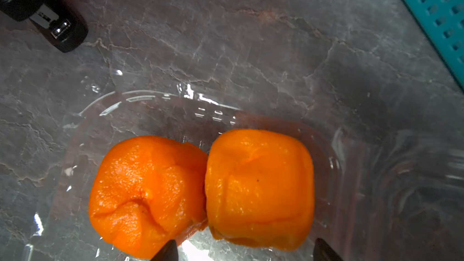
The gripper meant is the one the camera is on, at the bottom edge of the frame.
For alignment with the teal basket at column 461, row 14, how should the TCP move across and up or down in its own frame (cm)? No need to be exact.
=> You'd move 15 centimetres right and 11 centimetres up.
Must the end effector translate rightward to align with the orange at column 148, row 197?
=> No
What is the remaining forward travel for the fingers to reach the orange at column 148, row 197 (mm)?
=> 19 millimetres in the pointing direction.
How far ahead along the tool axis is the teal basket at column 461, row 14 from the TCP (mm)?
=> Approx. 89 millimetres.
